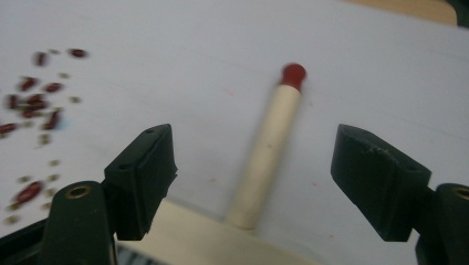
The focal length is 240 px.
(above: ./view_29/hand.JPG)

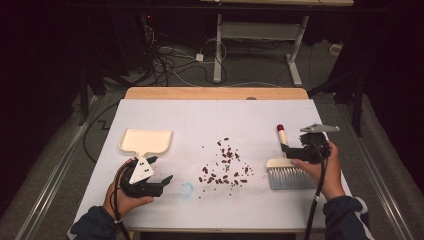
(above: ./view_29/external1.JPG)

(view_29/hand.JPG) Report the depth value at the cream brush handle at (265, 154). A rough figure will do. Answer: Estimated at 185 mm.
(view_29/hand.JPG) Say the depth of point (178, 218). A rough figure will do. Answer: Depth: 158 mm.
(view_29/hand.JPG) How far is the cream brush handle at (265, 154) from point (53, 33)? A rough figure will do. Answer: About 246 mm.
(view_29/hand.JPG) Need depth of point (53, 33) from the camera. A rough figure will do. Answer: It's roughly 243 mm from the lens.
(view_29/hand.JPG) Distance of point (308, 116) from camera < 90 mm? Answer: no
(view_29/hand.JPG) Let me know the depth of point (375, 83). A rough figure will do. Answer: 229 mm or so.
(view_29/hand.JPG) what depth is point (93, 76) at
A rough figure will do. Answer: 217 mm from the camera.
